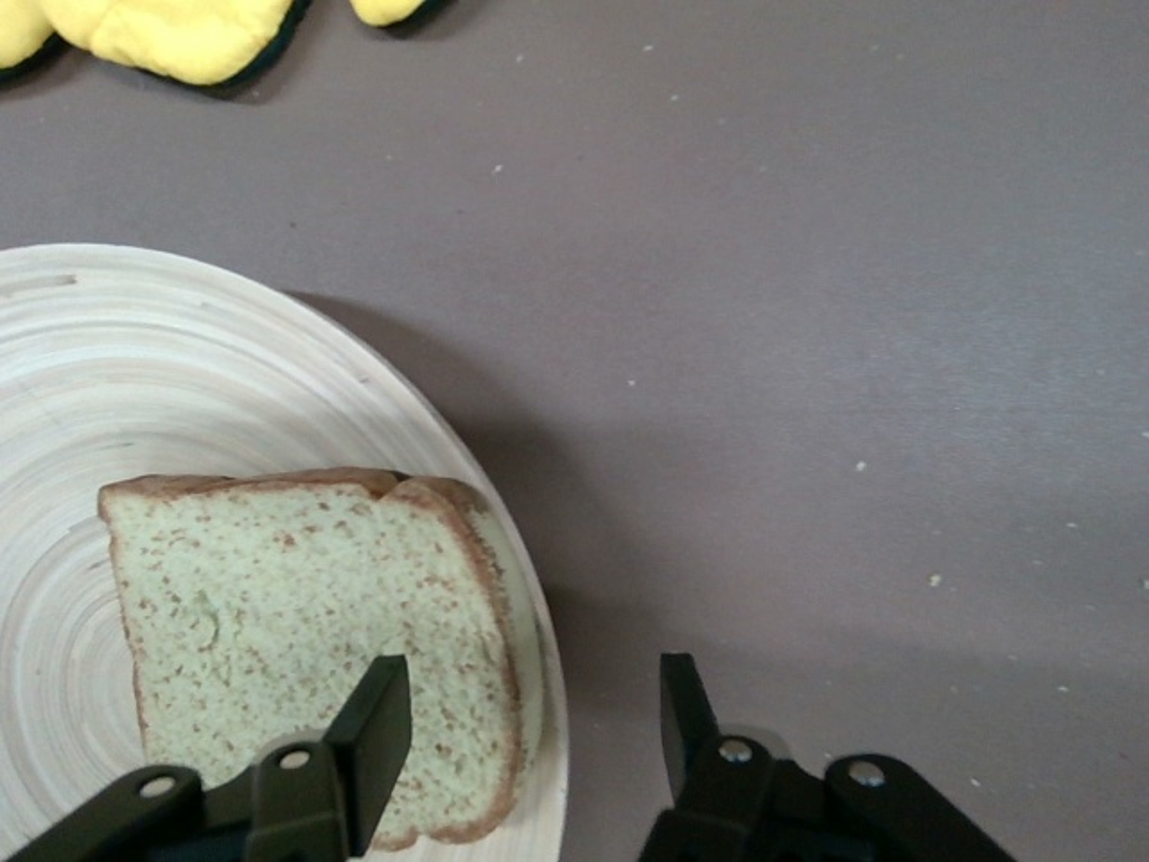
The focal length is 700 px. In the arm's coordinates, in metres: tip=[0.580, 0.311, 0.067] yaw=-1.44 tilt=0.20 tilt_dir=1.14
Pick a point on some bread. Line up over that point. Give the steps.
Bread: at (307, 613)
Going straight down, the gripper lands at: (560, 643)
Gap right in the picture ≈ -0.071 m
Gap up in the picture ≈ 0.009 m
Picture right, in the arm's axes = (cos(yaw), sin(yaw)) = (cos(-1.44), sin(-1.44)) = (0.130, -0.991)
Picture up, in the arm's axes = (-sin(yaw), cos(yaw)) = (0.991, 0.130)
Move = gap right · picture right + gap up · picture up = -0.071 · (0.130, -0.991) + 0.009 · (0.991, 0.130) = (0.000, 0.072) m
Goal = tip + move = (0.580, 0.311) + (0.000, 0.072) = (0.580, 0.383) m
Length of the move = √(0.000² + 0.072²) = 0.072 m
Lined up to begin with (within 0.02 m)? 0.072 ≥ 0.02, so no
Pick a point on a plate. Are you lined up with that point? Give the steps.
Plate: at (218, 378)
Going straight down, the gripper lands at: (560, 643)
Gap right in the picture ≈ -0.113 m
Gap up in the picture ≈ 0.078 m
Picture right, in the arm's axes = (cos(yaw), sin(yaw)) = (cos(-1.44), sin(-1.44)) = (0.130, -0.991)
Picture up, in the arm's axes = (-sin(yaw), cos(yaw)) = (0.991, 0.130)
Move = gap right · picture right + gap up · picture up = -0.113 · (0.130, -0.991) + 0.078 · (0.991, 0.130) = (0.063, 0.122) m
Goal = tip + move = (0.580, 0.311) + (0.063, 0.122) = (0.643, 0.433) m
Length of the move = √(0.063² + 0.122²) = 0.137 m
Lined up (within 0.02 m)? 0.137 ≥ 0.02, so no
